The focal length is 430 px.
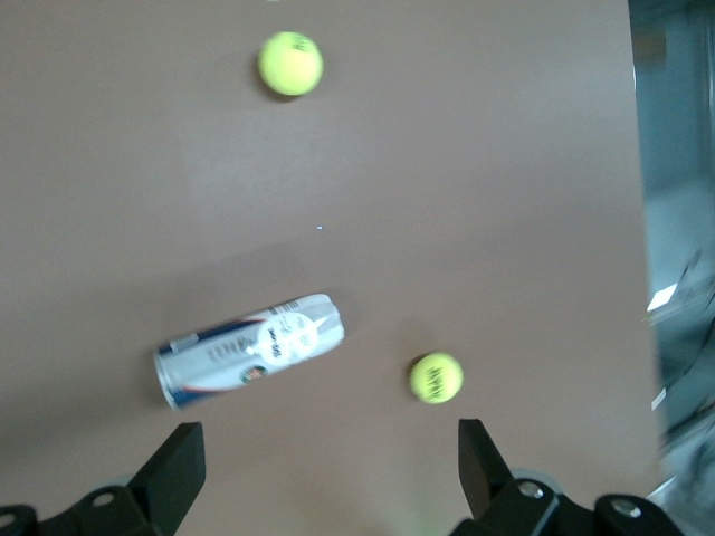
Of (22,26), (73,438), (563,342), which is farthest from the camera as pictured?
(563,342)

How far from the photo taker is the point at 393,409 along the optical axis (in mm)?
651

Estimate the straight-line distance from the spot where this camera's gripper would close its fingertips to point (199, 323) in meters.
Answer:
0.414

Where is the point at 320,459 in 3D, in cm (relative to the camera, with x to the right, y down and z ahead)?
(-5.7, 27.1, 61.5)

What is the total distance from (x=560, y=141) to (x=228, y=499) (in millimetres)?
741

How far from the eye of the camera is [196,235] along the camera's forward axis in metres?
0.520

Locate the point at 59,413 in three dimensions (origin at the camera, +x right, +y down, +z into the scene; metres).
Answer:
(-0.341, 0.164, 0.486)

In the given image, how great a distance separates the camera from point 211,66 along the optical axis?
19.90 inches

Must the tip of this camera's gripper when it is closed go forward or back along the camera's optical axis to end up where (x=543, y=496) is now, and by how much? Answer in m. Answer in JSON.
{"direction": "back", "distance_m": 0.063}

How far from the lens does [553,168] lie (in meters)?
0.715

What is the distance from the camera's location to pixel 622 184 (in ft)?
2.559

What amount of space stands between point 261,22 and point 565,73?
1.615 ft

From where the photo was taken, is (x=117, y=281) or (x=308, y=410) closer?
(x=117, y=281)

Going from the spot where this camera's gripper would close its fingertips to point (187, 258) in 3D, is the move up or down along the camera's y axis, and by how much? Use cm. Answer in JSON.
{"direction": "up", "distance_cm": 7.3}

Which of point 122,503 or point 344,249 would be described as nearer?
point 122,503

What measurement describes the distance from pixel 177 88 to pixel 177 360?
30.8cm

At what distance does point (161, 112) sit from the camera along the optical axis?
1.611ft

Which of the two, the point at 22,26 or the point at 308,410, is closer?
the point at 22,26

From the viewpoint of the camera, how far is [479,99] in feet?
2.124

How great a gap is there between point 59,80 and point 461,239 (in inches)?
21.26

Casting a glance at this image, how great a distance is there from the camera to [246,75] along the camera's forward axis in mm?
521

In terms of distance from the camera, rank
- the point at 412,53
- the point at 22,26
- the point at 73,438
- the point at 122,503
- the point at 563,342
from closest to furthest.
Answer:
1. the point at 122,503
2. the point at 22,26
3. the point at 73,438
4. the point at 412,53
5. the point at 563,342

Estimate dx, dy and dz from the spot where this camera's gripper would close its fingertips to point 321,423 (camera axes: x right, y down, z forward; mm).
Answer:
(-44, 158, 445)

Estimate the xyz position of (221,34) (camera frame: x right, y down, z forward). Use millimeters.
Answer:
(-163, -278, 506)

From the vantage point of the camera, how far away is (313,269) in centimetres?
58.0

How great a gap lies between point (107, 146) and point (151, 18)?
0.497 feet

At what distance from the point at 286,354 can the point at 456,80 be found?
1.494 feet
